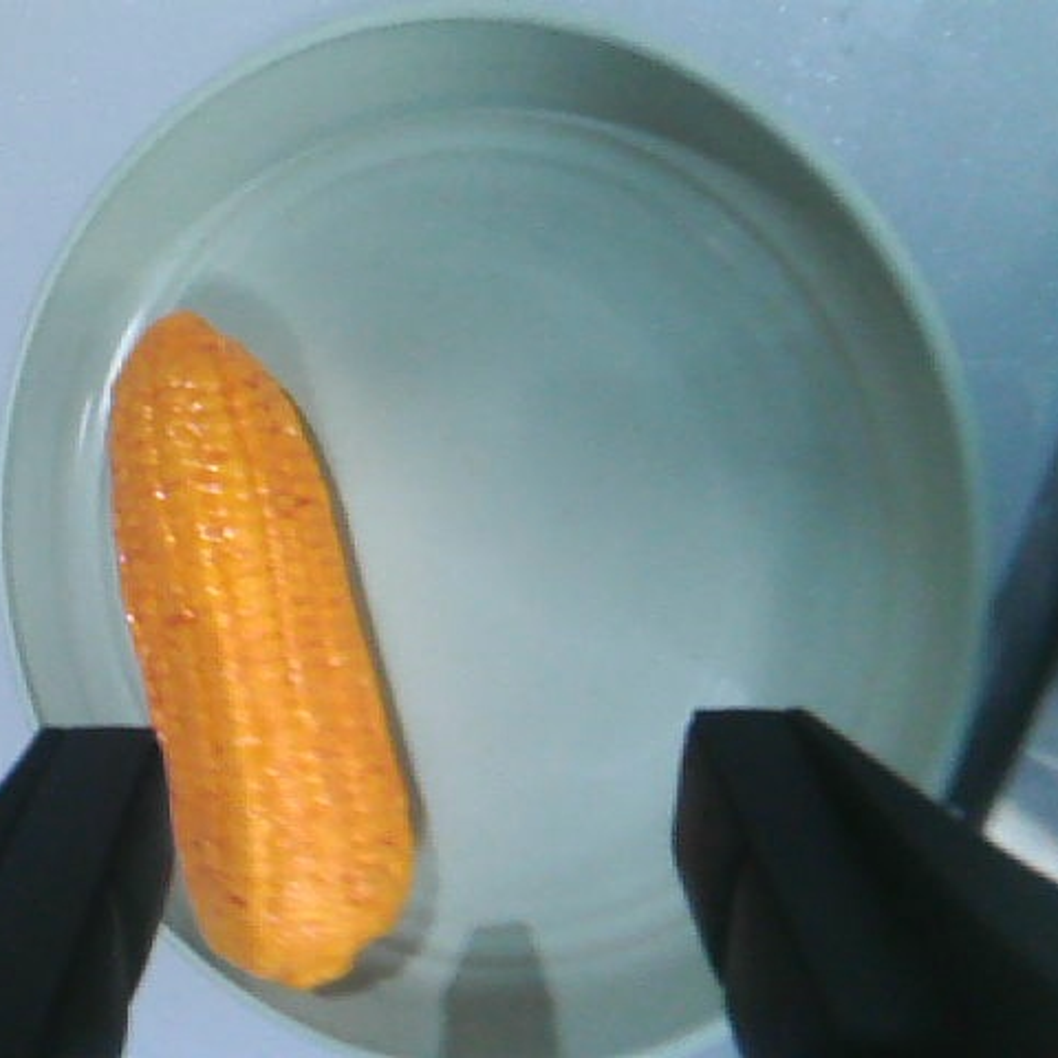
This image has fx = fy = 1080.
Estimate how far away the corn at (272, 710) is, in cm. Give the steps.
Actual size ≈ 13.1 cm
Edges: (188, 314), (331, 984)
Apparent size = √((331 - 188)² + (984 - 314)²) = 685 px
Depth = focal length × actual size / apparent size = 1080 × 13.1 / 685 = 20.7 cm
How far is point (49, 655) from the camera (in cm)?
24.6
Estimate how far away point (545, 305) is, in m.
0.204
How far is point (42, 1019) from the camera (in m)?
0.071
